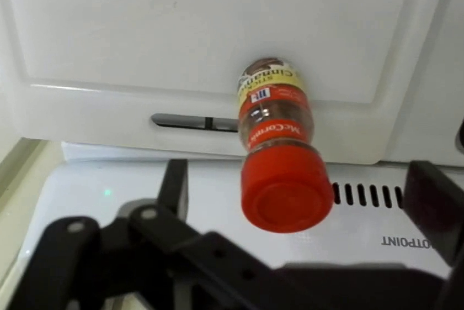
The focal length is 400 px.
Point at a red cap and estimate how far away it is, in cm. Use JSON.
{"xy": [288, 190], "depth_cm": 17.8}
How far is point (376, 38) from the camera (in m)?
0.26
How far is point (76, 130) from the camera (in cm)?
31.0
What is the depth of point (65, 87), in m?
0.29
